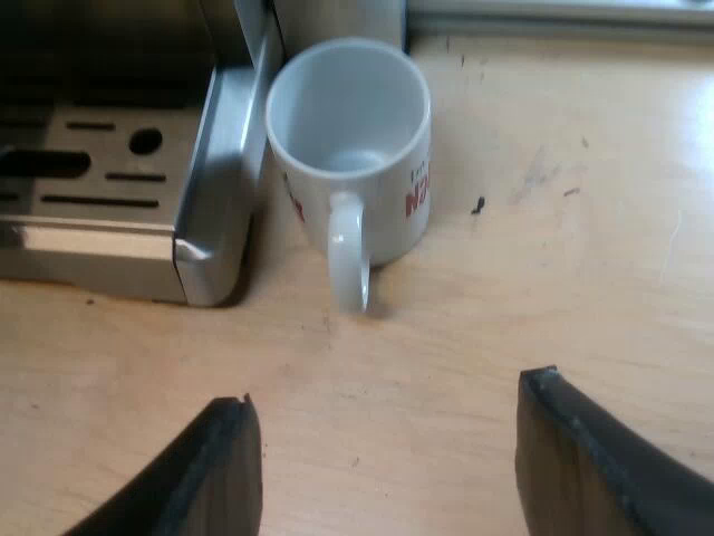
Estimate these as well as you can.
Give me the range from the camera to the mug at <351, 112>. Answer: approx. 37.9 cm
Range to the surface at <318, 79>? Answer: approx. 35.6 cm
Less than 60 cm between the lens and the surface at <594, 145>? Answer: yep
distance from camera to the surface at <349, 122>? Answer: approx. 38.6 cm
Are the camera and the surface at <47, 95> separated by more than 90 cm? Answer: nope
